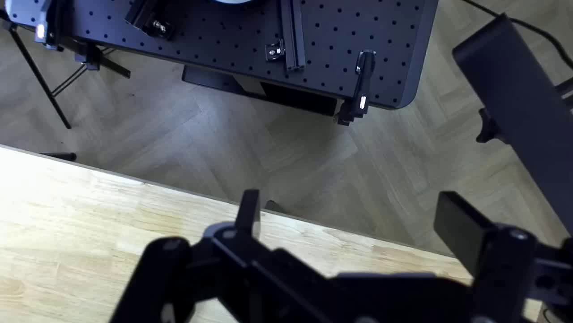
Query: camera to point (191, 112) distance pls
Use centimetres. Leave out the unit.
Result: 129.8
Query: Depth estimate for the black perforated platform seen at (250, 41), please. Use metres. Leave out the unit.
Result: 0.568
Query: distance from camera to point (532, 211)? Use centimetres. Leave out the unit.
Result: 131.1
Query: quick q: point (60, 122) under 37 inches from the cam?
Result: No
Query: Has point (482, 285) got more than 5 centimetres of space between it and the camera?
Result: Yes
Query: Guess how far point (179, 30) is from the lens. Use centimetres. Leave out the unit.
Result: 56.9
